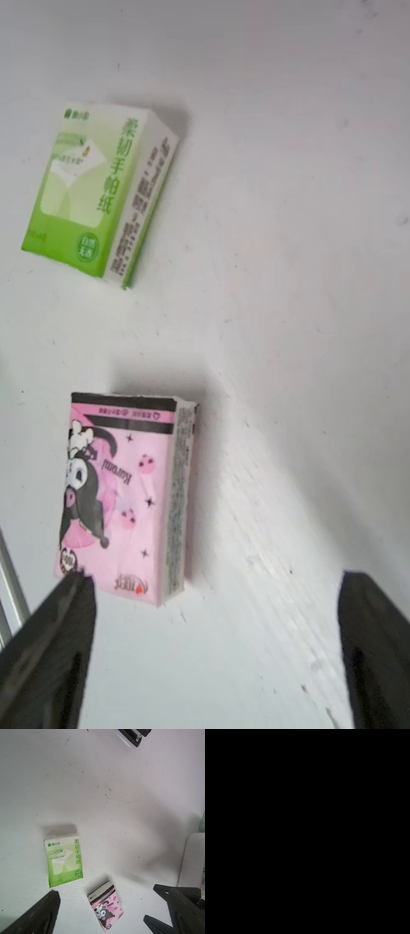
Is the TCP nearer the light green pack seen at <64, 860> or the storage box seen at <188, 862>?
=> The light green pack.
